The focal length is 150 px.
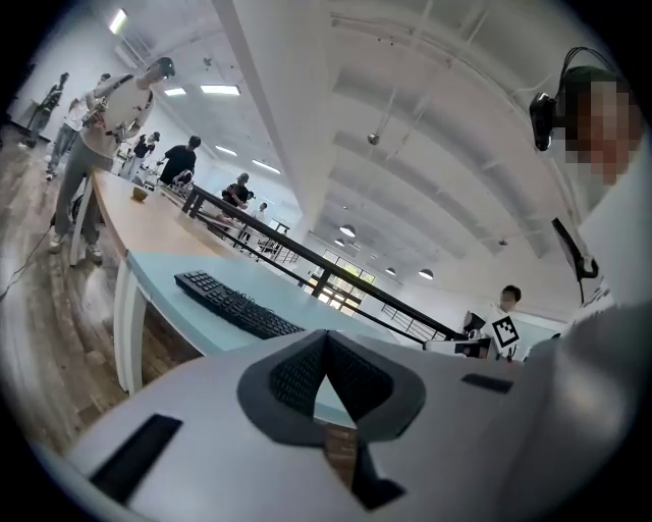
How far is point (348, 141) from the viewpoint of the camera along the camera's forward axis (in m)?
2.901

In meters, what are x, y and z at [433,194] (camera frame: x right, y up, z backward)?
(2.523, 1.466, -2.959)

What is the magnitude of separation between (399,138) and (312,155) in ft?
5.690

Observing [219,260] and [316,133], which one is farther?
[316,133]

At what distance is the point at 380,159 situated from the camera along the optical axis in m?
2.958

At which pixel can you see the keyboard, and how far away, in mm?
(235, 305), 332 mm

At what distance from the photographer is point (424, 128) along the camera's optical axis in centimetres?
168.6

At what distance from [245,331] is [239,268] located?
1.591ft

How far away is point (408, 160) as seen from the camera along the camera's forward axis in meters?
2.583

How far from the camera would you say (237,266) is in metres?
0.709

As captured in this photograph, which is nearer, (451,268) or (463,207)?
(463,207)

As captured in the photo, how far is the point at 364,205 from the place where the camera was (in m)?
4.749

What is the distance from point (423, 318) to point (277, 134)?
265.2 centimetres

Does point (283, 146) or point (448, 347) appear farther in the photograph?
point (283, 146)

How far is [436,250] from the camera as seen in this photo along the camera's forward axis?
4595mm

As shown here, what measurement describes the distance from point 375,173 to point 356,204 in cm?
156.0

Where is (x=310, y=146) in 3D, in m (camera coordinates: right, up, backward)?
(-0.269, 2.104, -2.517)

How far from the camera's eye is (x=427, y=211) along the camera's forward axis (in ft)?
11.338
